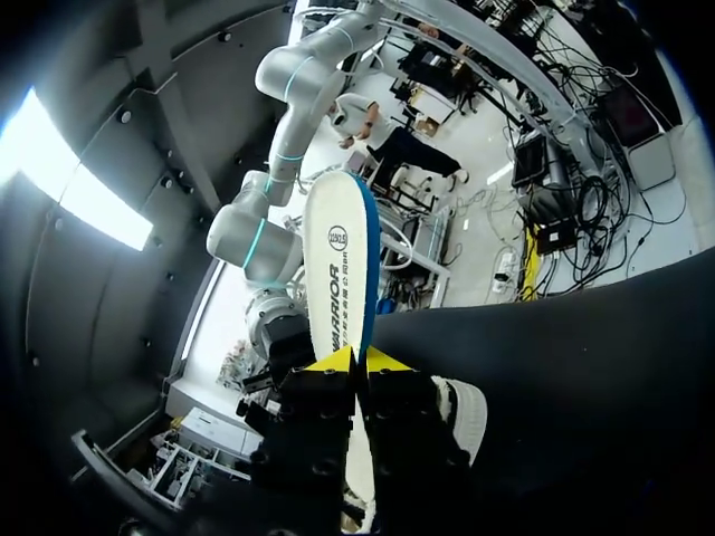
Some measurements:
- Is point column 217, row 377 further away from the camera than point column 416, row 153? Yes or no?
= Yes.
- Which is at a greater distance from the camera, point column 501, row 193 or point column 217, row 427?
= point column 217, row 427
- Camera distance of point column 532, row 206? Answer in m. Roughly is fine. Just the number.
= 0.8
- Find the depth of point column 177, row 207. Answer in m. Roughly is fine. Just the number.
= 2.8
